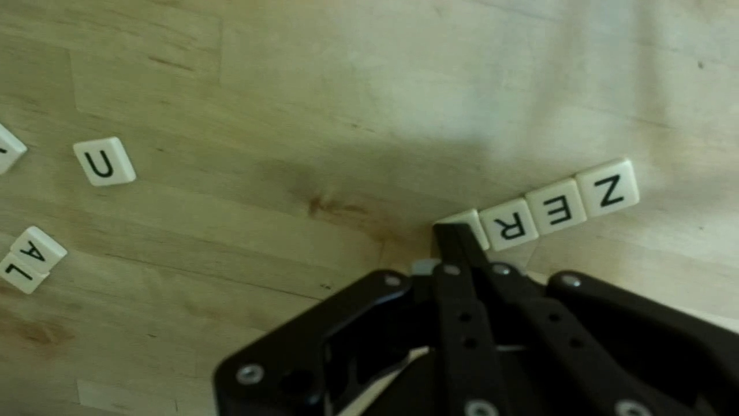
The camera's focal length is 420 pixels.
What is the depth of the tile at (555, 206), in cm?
15.6
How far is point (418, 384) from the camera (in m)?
0.085
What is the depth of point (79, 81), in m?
0.160
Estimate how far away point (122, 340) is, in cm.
22.5
